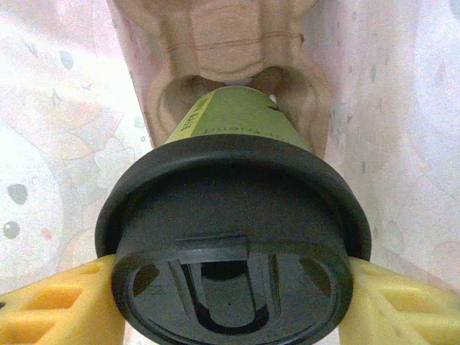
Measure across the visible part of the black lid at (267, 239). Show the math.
Actual size: about 8.4 cm
Opposite edges: (95, 239), (370, 239)
Size in pixels = 370 - 95 = 275 px
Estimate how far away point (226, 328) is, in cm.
8.4
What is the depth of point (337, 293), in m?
0.075
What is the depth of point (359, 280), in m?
0.076
